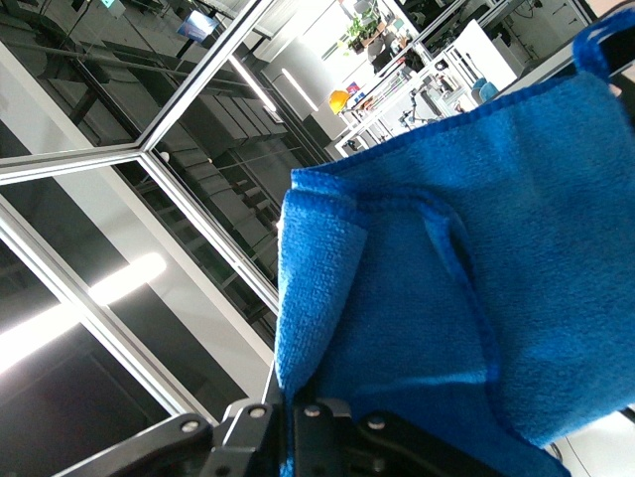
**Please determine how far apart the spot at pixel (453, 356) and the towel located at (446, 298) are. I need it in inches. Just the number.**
0.9

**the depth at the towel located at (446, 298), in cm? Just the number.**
15.0

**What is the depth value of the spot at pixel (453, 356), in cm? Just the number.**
14.7

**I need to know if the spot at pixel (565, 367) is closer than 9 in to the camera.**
Yes

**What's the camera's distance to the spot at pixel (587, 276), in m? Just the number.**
0.151

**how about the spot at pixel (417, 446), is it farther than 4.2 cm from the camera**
Yes

